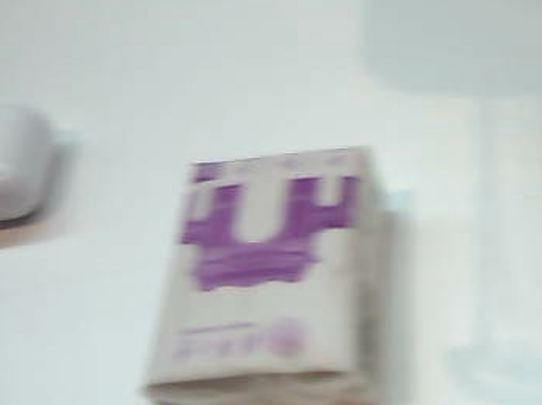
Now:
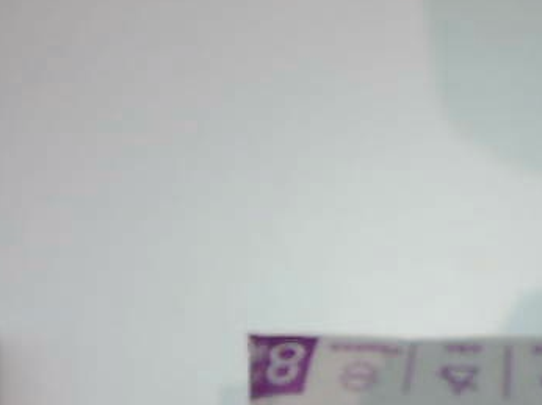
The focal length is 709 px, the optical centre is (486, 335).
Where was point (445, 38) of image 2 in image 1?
[378, 45]
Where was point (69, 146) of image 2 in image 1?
[162, 77]
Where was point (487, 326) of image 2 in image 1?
hidden
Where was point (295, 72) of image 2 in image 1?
[293, 53]
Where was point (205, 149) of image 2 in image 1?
[235, 84]
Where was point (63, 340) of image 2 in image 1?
[132, 165]
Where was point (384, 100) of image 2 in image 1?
[337, 70]
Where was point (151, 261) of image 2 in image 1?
[190, 133]
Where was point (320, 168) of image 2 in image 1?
[293, 98]
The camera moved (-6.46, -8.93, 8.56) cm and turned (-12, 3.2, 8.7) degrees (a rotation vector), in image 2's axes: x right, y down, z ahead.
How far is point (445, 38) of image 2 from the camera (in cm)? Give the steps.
Same point in image 1: (378, 45)
Lens distortion: small
Without the rotation = (378, 45) rotated by (12, -3.2, -8.7) degrees = (261, -126)
Parallax in x = 261 − 445 = -184 px
Pixels from centre = 261 − 486 = -225 px
Depth = (focal length × move right − pixels from centre × move ahead) ÷ parallax = (709 × (-6.46) − (-225) × 8.56) ÷ (-184) = (-4580.14 − (-1926)) ÷ (-184) = -2654.14 ÷ (-184) = 14.4 cm
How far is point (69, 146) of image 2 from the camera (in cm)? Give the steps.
Same point in image 1: (162, 77)
Lens distortion: small
Without the rotation = (162, 77) rotated by (12, -3.2, -8.7) degrees = (24, -54)
Parallax in y = -54 − 146 = -200 px
Pixels from centre = -54 − 335 = -389 px
Depth = (focal length × move down − pixels from centre × move ahead) ÷ parallax = (709 × (-8.93) − (-389) × 8.56) ÷ (-200) = (-6331.37 − (-3329.84)) ÷ (-200) = -3001.53 ÷ (-200) = 15.0 cm
